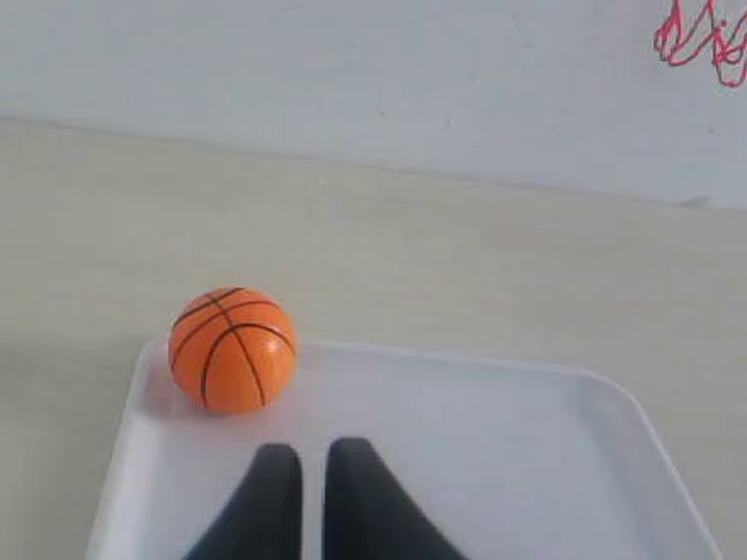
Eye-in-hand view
[request] Is the width of the orange ball at (233, 349) above 14 centimetres? (yes/no)
[reply] No
[request] What's the z-distance of the white tray at (504, 509) from the camera?
[reply] 37.7 centimetres
